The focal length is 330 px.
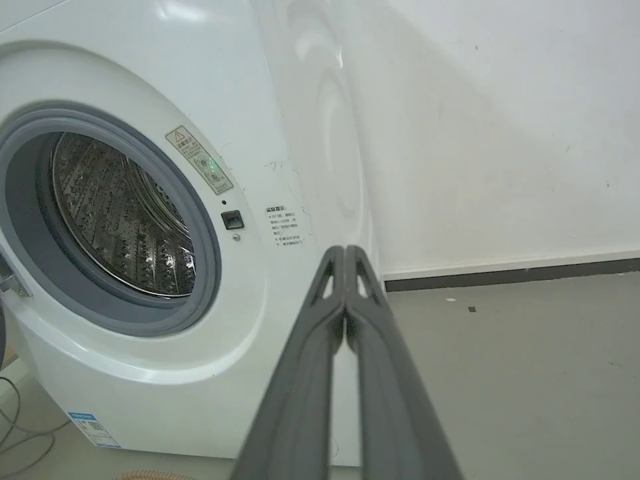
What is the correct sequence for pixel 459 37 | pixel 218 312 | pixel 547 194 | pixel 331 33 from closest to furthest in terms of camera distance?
1. pixel 218 312
2. pixel 331 33
3. pixel 459 37
4. pixel 547 194

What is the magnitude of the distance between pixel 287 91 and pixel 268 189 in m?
0.096

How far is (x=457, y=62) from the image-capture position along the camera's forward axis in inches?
26.96

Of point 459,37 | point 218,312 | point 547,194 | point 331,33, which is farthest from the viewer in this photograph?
point 547,194

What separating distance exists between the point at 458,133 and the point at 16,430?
1.347 m

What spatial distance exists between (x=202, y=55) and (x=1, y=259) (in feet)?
1.567

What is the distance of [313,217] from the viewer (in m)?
0.349

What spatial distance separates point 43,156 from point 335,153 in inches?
16.88

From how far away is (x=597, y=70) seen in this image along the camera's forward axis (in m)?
0.631

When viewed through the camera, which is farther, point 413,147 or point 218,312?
point 413,147

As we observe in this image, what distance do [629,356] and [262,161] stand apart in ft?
2.604

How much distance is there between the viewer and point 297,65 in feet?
1.130

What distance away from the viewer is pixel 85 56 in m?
0.329

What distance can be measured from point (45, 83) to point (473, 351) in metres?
0.852

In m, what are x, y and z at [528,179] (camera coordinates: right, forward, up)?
(0.500, 0.754, 0.147)

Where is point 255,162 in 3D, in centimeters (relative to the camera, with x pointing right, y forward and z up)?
(-6.3, 32.7, 7.7)

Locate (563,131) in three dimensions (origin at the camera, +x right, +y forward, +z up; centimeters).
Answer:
(54.5, 69.4, 24.4)

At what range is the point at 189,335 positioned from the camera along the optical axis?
0.499 meters

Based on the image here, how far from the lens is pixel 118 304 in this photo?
560 mm

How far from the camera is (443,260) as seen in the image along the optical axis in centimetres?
89.7

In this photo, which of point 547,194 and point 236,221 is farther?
point 547,194

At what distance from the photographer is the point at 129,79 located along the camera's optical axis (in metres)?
0.332

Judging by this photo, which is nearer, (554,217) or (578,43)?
(578,43)
